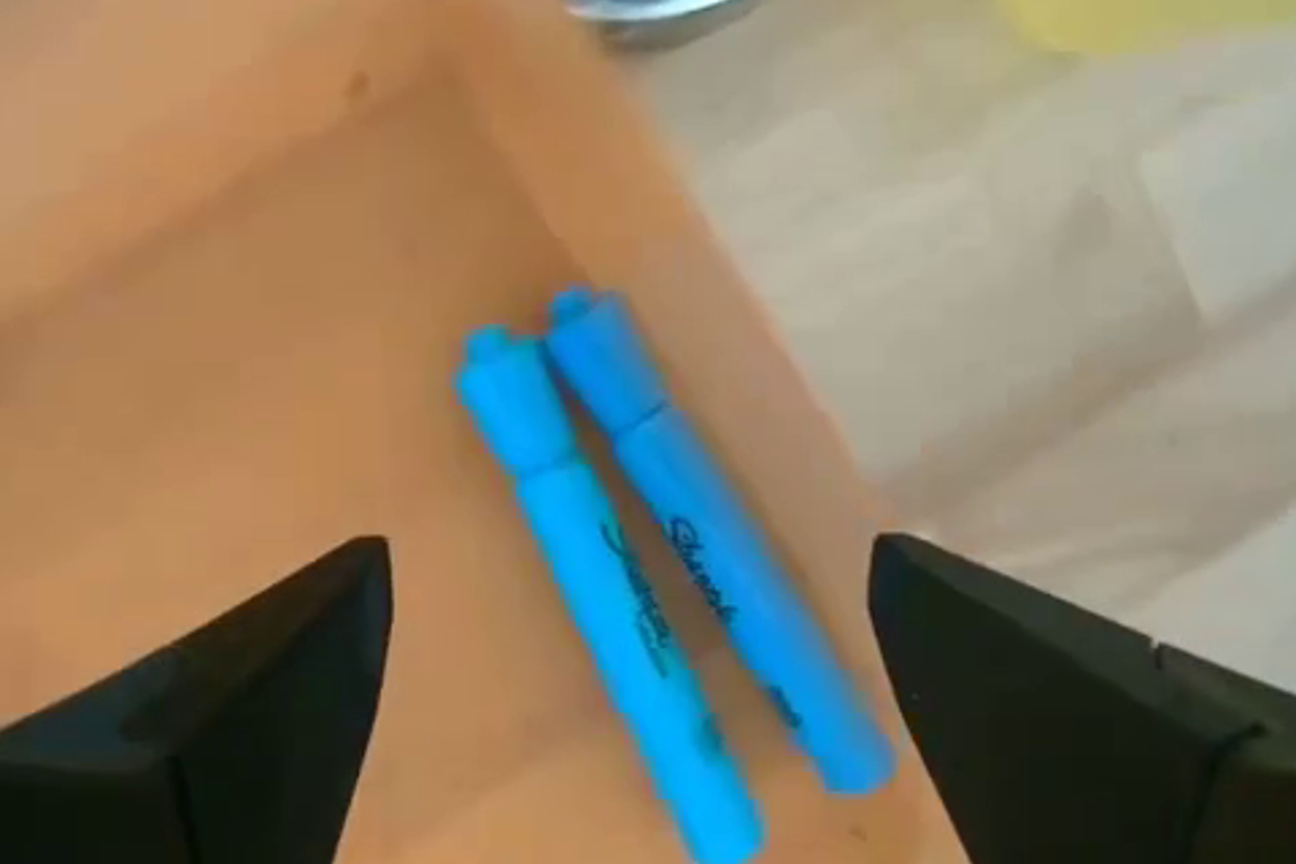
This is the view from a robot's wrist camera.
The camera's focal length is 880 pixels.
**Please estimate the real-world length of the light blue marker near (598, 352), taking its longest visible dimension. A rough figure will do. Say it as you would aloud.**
twelve centimetres

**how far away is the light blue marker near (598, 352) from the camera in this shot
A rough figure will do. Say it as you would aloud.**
seventeen centimetres

